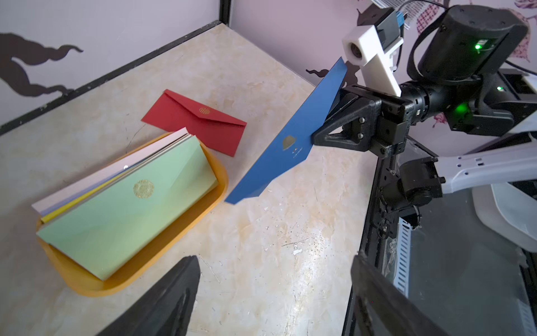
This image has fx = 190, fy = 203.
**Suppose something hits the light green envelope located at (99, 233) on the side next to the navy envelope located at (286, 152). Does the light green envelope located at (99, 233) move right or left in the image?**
left

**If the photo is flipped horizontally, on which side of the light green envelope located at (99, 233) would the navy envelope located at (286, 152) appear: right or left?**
left

